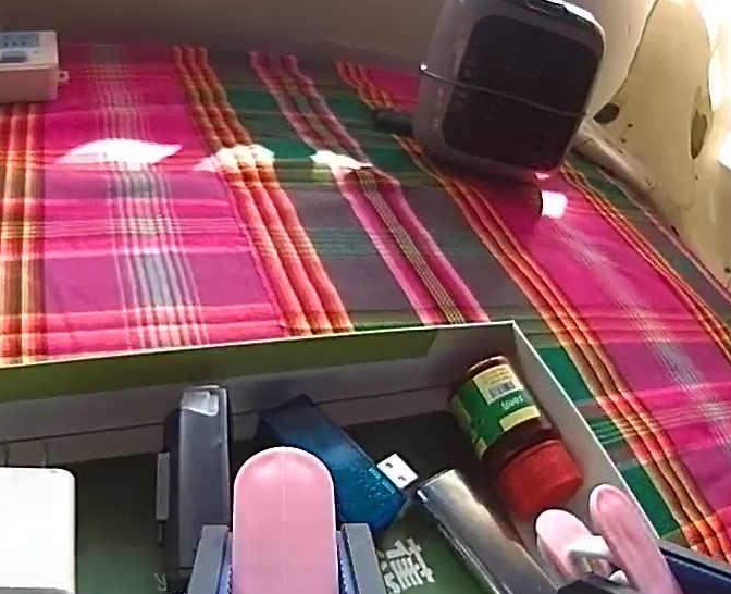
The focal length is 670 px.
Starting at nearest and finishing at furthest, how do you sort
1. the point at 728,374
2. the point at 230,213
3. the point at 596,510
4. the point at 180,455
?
1. the point at 596,510
2. the point at 180,455
3. the point at 230,213
4. the point at 728,374

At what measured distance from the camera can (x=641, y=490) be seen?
0.269 m

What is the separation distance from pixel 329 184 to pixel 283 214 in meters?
0.050

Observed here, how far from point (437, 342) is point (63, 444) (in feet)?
0.460

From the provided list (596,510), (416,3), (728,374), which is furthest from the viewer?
(416,3)

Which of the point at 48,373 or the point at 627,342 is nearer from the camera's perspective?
the point at 48,373

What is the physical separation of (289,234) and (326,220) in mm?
28

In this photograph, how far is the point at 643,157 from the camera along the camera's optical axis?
678 mm

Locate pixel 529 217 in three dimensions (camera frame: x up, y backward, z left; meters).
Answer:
(0.054, -0.439, -0.110)

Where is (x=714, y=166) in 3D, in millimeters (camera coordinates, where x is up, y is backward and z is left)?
(139, -610, -356)

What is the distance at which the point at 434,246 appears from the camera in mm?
369

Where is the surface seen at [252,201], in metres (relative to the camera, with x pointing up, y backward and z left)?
(0.051, -0.351, 0.059)

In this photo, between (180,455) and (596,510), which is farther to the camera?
(180,455)

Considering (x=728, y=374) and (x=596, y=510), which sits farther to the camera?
(x=728, y=374)

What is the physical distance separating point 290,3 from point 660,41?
374 millimetres

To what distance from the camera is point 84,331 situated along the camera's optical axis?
24.3 cm

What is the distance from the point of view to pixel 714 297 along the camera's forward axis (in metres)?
0.449

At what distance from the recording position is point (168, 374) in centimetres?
20.5

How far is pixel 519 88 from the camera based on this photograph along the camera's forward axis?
1.393 feet

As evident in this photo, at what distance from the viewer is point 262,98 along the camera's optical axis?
467 millimetres

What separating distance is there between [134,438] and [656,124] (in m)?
0.647

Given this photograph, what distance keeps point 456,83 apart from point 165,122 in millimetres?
186

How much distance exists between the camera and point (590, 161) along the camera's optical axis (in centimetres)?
57.7
